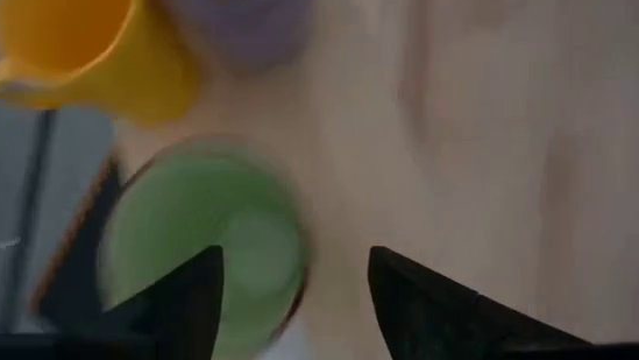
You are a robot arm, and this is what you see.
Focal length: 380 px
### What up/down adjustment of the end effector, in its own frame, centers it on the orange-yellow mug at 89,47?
up 0.065 m

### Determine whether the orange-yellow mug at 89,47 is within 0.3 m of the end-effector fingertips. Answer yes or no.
yes

